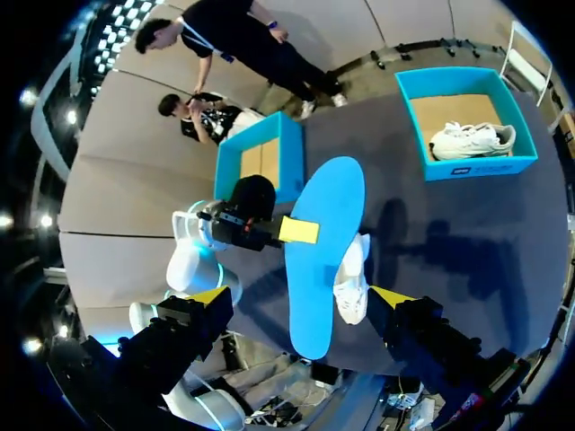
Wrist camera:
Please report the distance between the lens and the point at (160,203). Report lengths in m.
Approximately 1.339m.

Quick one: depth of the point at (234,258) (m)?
Approximately 0.873m.

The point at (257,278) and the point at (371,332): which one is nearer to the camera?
The point at (371,332).

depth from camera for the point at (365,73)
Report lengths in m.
Approximately 1.306m.

